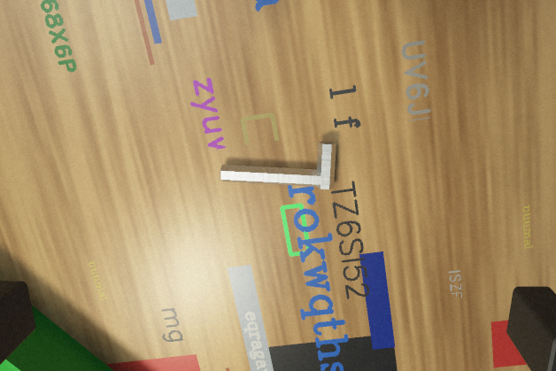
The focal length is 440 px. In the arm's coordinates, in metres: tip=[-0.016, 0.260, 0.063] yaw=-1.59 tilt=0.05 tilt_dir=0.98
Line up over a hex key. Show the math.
Hex key: pixel (288, 174)
Spot straight below the gripper: (302, 185)
Gap right in the image ≈ -0.006 m
Gap up in the image ≈ 0.005 m
Image right, in the arm's axes = (cos(yaw), sin(yaw)) = (cos(-1.59), sin(-1.59)) = (-0.019, -1.000)
Image up, in the arm's axes = (-sin(yaw), cos(yaw)) = (1.000, -0.019)
Move = gap right · image right + gap up · image up = -0.006 · (-0.019, -1.000) + 0.005 · (1.000, -0.019) = (0.005, 0.006) m
New position = tip + move = (-0.016, 0.260) + (0.005, 0.006) = (-0.011, 0.266) m
Distance to move = √(0.005² + 0.006²) = 0.008 m
Lined up already (within 0.02 m)? 0.008 < 0.02, so yes
